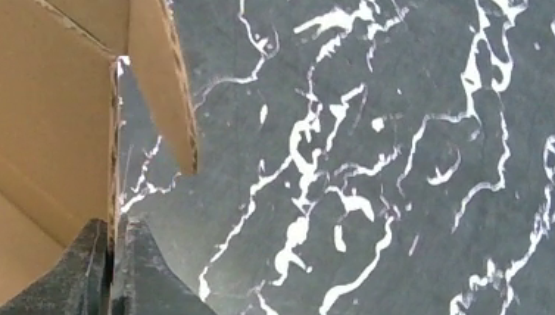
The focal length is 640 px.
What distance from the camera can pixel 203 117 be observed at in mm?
304

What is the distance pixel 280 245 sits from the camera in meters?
0.29

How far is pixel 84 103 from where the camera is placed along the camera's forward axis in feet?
0.47

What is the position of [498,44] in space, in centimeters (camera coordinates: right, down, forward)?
(12.0, -6.3, 38.8)

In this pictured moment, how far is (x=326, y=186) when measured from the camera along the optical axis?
30.9cm

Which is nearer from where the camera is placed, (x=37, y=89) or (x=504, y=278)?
(x=37, y=89)

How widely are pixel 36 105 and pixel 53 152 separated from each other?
0.070 ft

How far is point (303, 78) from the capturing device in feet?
1.09

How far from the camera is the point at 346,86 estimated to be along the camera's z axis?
0.34 m

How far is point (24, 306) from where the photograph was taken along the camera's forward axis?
85 millimetres

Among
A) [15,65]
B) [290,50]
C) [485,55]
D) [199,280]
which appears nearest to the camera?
[15,65]

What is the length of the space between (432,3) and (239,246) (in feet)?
0.64

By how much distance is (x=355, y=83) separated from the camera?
343mm

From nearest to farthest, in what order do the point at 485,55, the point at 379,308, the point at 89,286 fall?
the point at 89,286
the point at 379,308
the point at 485,55

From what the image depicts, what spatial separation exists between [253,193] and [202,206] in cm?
2.6

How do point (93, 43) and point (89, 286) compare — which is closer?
point (89, 286)

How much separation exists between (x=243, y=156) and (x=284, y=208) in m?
0.03

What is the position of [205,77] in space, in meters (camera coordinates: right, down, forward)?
(-0.036, -0.039, 0.314)

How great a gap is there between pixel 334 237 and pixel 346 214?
1.4 centimetres

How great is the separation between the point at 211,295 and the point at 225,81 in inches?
4.24

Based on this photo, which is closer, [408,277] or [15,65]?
[15,65]

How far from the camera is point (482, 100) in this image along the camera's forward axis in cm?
36.5

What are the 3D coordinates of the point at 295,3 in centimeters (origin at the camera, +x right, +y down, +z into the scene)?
(0.8, -8.3, 35.5)
